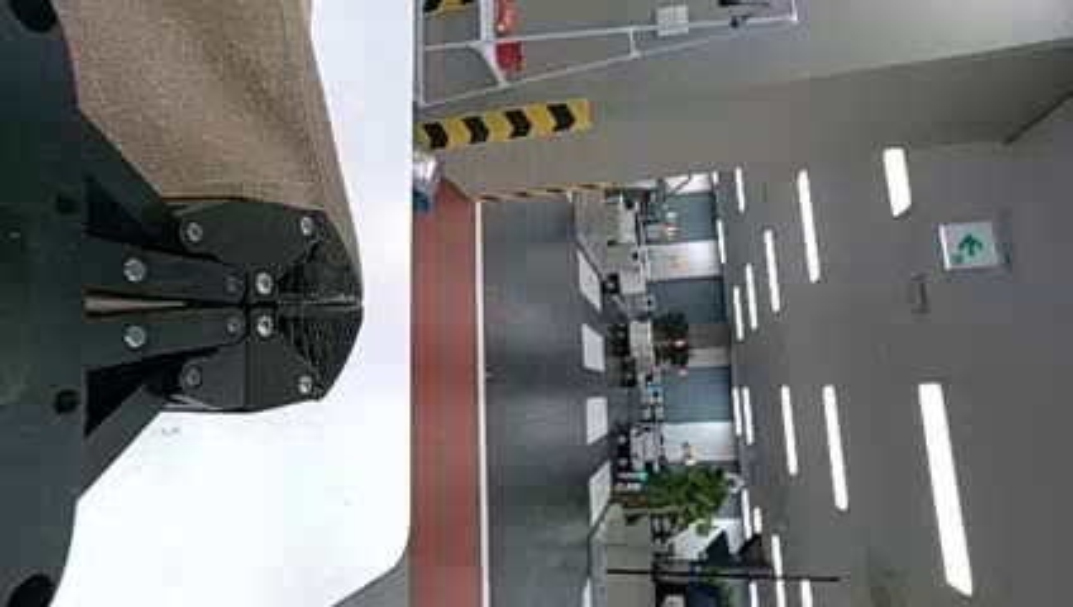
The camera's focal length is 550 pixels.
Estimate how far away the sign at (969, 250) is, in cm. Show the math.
Real span ≈ 22.5 cm
Edge pixels: (967, 224), (972, 270)
Apparent span = sqrt((972 - 967)^2 + (270 - 224)^2) = 46 px
Distance = focal length * real span / apparent span = 550 * 22.5 / 46 = 269.0 cm
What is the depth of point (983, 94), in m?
2.180
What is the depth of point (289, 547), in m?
0.373
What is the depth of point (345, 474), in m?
0.440
